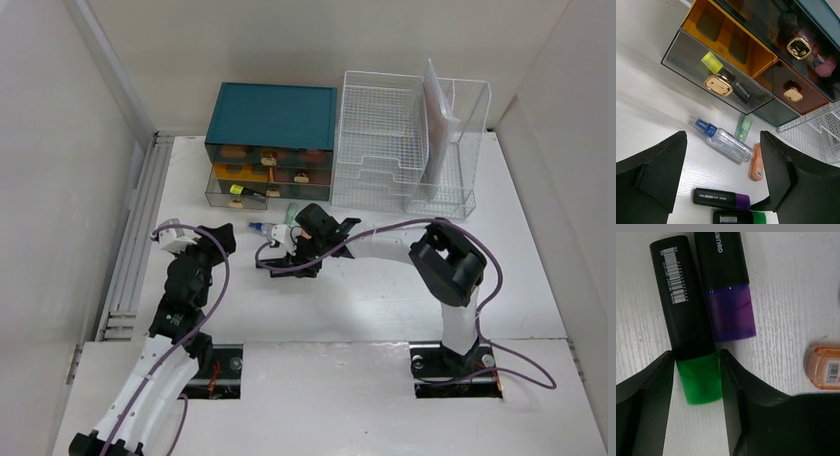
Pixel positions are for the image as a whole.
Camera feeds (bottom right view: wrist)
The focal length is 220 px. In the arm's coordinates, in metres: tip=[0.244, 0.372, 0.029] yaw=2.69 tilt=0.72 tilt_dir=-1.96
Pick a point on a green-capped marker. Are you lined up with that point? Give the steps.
Green-capped marker: pixel (684, 319)
Where the gripper would land, going straight down: (696, 354)
Error right in the image ≈ -0.006 m
Error up in the image ≈ 0.025 m
Image right, in the arm's axes = (cos(yaw), sin(yaw)) = (cos(2.69), sin(2.69)) = (-0.900, 0.436)
Image up, in the arm's axes = (-sin(yaw), cos(yaw)) = (-0.436, -0.900)
Move = error right × image right + error up × image up = -0.006 × (-0.900, 0.436) + 0.025 × (-0.436, -0.900) = (-0.005, -0.025) m
New position = tip + move = (0.244, 0.372) + (-0.005, -0.025) = (0.239, 0.347) m
Length of the move = √((-0.005)² + (-0.025)²) = 0.025 m
Lined up (within 0.02 m)? 0.025 ≥ 0.02, so no
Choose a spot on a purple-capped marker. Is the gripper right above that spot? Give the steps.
Purple-capped marker: pixel (720, 262)
Where the gripper would land, going straight down: (696, 354)
Error right in the image ≈ 0.015 m
Error up in the image ≈ 0.058 m
Image right, in the arm's axes = (cos(yaw), sin(yaw)) = (cos(2.69), sin(2.69)) = (-0.900, 0.436)
Image up, in the arm's axes = (-sin(yaw), cos(yaw)) = (-0.436, -0.900)
Move = error right × image right + error up × image up = 0.015 × (-0.900, 0.436) + 0.058 × (-0.436, -0.900) = (-0.039, -0.046) m
New position = tip + move = (0.244, 0.372) + (-0.039, -0.046) = (0.205, 0.326) m
Length of the move = √((-0.039)² + (-0.046)²) = 0.060 m
Lined up (within 0.02 m)? 0.060 ≥ 0.02, so no
